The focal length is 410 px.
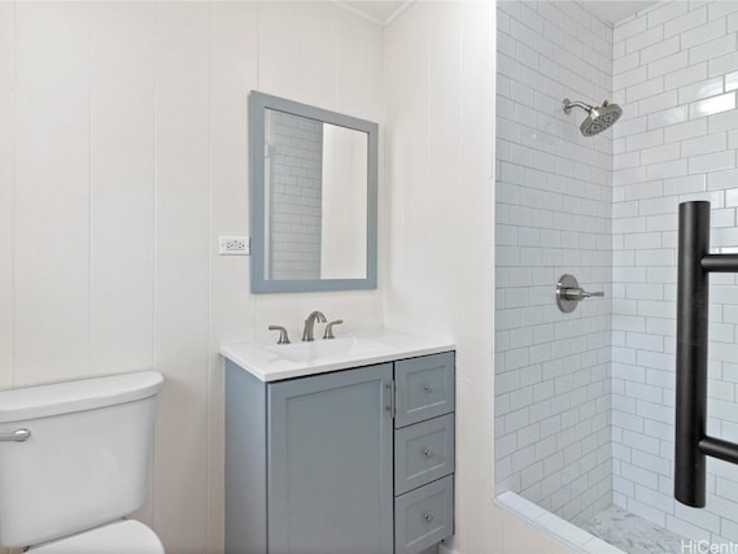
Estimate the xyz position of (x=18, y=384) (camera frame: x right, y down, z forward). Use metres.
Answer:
(-1.12, 0.35, 1.33)

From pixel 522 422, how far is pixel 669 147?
60.0 inches

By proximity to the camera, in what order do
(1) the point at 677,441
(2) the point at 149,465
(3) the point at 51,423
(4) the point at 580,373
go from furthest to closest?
(4) the point at 580,373 > (2) the point at 149,465 > (3) the point at 51,423 > (1) the point at 677,441

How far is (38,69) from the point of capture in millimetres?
1354

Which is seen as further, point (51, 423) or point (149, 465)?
point (149, 465)

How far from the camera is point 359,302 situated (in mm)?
2075

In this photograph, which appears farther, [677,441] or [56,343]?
[56,343]

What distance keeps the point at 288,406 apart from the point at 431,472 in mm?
720

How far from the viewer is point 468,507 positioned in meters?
1.69

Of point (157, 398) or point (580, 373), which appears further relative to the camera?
point (580, 373)

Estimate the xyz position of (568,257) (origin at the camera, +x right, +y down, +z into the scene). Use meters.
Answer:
(0.94, -0.09, 1.93)

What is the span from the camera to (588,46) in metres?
2.05

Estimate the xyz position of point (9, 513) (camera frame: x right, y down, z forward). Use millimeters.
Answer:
(-1038, 682, 1199)

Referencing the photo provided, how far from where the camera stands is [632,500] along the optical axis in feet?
6.91

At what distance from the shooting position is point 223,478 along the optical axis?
1.69 metres

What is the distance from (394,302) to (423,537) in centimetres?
102

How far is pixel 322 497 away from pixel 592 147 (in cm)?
202

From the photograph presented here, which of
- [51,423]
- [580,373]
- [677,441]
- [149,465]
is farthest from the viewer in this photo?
[580,373]

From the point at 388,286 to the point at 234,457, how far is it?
41.2 inches

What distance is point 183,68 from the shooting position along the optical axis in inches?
63.2

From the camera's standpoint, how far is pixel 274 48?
1.81 metres

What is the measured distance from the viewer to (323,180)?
6.45 feet

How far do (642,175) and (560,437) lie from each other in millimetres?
1380
